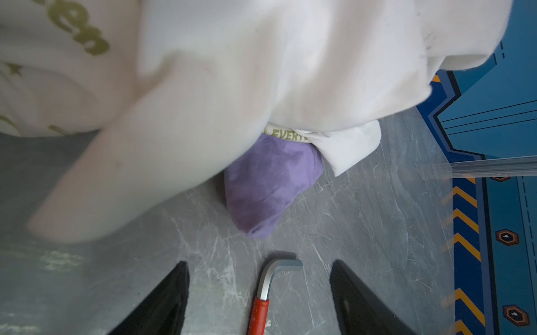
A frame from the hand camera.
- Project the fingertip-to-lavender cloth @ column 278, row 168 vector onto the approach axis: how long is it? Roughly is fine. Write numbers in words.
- seven centimetres
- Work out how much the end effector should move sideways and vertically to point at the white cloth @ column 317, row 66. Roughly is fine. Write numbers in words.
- three centimetres to the right, then nine centimetres up
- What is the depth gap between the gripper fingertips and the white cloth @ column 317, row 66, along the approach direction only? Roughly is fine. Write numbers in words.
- four centimetres
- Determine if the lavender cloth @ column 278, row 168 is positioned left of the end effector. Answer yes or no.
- no
